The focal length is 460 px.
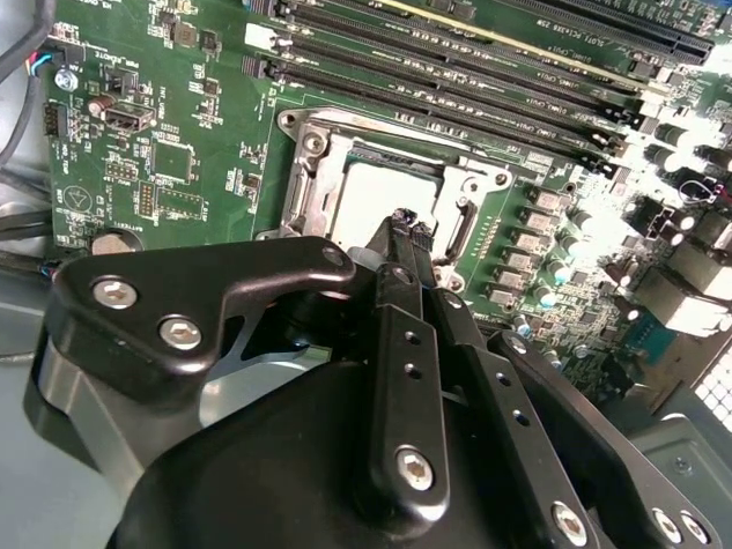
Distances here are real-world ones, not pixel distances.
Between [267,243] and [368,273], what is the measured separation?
3.0cm

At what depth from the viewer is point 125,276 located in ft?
0.251

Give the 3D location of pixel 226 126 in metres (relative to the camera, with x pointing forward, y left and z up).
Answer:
(0.188, 0.058, 0.061)

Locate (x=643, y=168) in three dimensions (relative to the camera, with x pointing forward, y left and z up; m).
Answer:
(0.200, -0.122, 0.047)

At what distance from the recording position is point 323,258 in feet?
0.362

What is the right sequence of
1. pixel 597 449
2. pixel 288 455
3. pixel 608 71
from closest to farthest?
1. pixel 288 455
2. pixel 597 449
3. pixel 608 71

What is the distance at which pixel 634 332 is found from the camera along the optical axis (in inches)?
9.52

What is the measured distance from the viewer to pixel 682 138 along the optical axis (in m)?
0.185

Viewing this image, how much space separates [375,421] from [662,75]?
189 mm

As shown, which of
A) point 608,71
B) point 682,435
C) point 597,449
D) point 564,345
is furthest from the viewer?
point 564,345

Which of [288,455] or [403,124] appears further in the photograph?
[403,124]

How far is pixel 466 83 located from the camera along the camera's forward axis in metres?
0.178

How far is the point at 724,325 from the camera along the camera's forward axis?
0.672 ft

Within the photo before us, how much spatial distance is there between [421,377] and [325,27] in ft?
0.460

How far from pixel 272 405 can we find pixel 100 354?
2.7 cm

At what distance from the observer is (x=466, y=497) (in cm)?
7.1

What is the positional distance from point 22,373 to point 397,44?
0.672ft

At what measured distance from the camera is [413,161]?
0.193 meters

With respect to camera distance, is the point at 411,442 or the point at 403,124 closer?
the point at 411,442

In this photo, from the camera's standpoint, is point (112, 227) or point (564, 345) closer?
point (112, 227)

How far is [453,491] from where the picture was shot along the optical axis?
2.79 inches

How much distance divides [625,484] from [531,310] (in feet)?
0.518

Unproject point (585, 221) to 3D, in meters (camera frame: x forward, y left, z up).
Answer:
(0.203, -0.098, 0.024)
